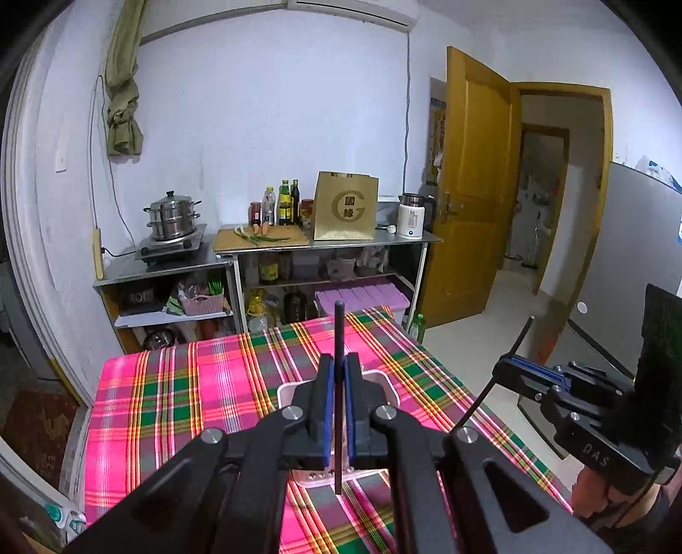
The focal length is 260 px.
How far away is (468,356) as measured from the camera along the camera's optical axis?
5.202ft

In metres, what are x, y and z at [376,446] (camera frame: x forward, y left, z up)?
(0.068, -0.012, -0.046)

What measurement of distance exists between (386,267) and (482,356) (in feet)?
3.02

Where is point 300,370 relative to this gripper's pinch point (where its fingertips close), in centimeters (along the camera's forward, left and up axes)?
(40.1, 7.6, -12.7)

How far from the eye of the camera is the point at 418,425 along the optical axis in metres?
0.07

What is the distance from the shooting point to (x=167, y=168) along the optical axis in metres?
1.13

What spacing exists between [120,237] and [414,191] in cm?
193.2

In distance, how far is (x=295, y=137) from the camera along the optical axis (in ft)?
4.30

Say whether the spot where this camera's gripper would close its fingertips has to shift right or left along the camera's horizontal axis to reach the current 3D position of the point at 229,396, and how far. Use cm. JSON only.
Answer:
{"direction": "left", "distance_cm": 20.7}

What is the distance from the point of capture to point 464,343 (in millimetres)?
1700

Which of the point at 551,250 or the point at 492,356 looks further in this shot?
the point at 551,250

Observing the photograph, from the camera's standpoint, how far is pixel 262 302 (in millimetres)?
1529

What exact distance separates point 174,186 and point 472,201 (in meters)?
1.81

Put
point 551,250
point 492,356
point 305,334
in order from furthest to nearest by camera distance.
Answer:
1. point 551,250
2. point 492,356
3. point 305,334

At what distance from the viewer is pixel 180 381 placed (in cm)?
45.9

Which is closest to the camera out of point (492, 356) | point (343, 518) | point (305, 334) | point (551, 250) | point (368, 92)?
point (343, 518)

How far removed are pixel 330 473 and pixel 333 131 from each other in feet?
5.28

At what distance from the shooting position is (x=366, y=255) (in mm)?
1638

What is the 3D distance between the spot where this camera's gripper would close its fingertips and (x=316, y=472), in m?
0.27

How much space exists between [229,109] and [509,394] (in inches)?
91.47

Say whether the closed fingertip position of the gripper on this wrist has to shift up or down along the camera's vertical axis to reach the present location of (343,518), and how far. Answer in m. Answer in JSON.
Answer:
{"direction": "down", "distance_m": 0.279}

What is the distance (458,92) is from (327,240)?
3.912 ft

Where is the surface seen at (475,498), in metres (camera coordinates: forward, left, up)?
(0.040, -0.032, -0.048)

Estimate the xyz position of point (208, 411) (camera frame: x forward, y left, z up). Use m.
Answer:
(0.407, 0.238, -0.219)

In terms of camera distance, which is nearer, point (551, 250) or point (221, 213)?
point (221, 213)

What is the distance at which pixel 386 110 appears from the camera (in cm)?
136.8

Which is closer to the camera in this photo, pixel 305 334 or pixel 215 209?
pixel 305 334
